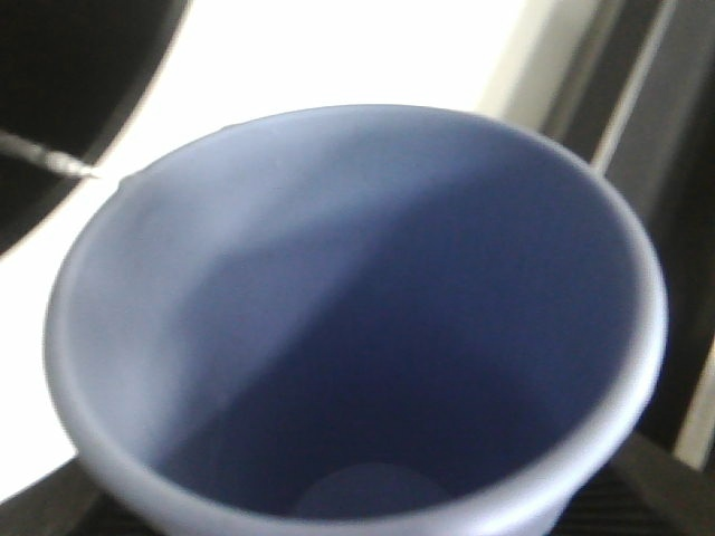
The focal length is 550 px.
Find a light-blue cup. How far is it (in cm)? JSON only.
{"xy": [343, 321], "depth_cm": 14.1}
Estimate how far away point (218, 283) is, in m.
0.116
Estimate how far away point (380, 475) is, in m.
0.159
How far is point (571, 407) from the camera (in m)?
0.092
